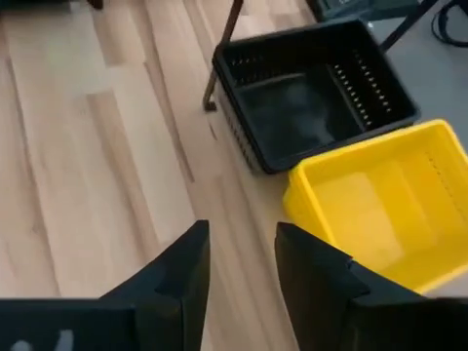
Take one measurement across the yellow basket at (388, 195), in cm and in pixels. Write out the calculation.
True size ≈ 12.1 cm
Edge pixels: (359, 142), (434, 288)
Size in pixels = √((434 - 359)² + (288 - 142)²) = 164 px
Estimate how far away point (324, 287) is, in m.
0.07
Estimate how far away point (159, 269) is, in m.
0.07
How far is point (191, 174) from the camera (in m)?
0.34
